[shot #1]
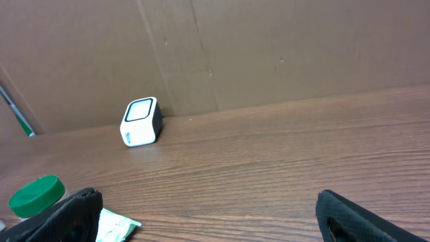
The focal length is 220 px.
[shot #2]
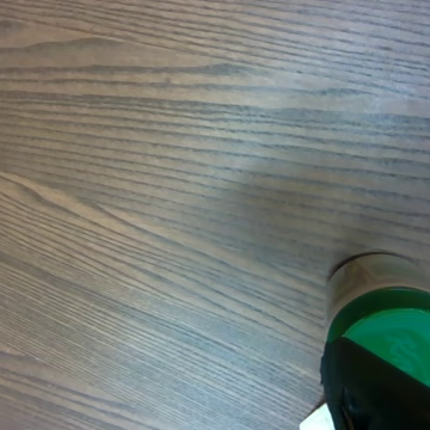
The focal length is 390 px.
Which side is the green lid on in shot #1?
Left
